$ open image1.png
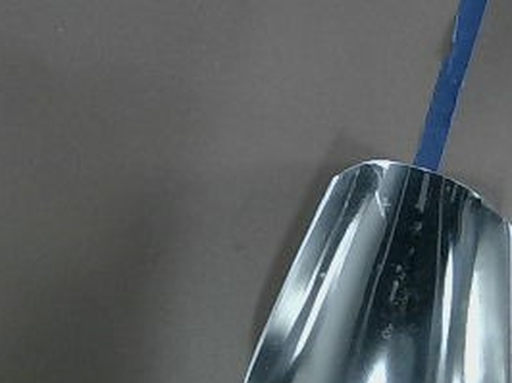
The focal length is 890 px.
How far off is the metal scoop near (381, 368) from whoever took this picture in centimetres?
32.6 centimetres
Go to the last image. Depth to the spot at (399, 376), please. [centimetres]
32.6 centimetres
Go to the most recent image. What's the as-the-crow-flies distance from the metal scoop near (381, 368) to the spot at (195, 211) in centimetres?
9.4 centimetres
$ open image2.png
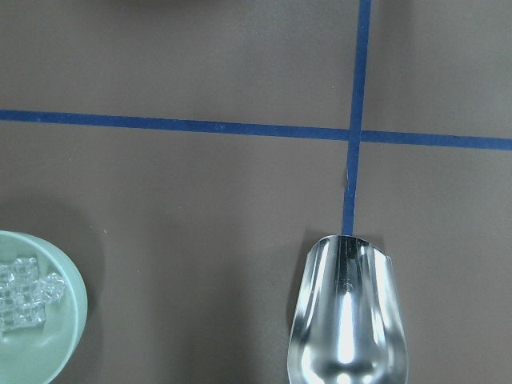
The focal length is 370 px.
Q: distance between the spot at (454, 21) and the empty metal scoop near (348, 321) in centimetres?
27.5 centimetres
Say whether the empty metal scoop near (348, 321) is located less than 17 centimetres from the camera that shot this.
Nope
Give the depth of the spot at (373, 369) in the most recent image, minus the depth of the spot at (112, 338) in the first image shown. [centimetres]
-4.8 centimetres
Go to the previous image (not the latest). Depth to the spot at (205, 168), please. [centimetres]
35.1 centimetres
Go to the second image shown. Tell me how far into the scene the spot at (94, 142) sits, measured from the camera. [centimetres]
33.9 centimetres
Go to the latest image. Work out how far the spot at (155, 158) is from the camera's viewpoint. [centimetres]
33.7 centimetres
